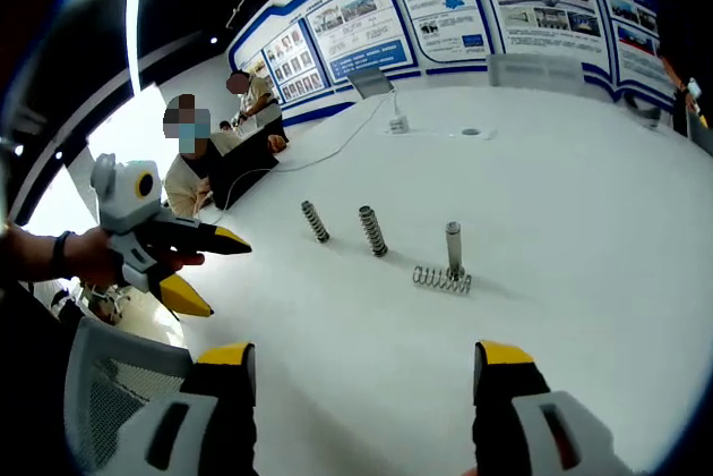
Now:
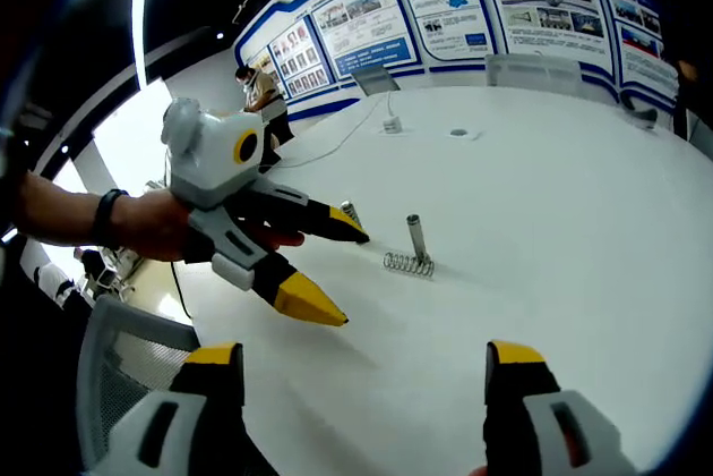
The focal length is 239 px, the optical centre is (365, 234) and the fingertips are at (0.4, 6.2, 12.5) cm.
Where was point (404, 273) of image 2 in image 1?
[436, 289]
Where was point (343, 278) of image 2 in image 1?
[365, 296]
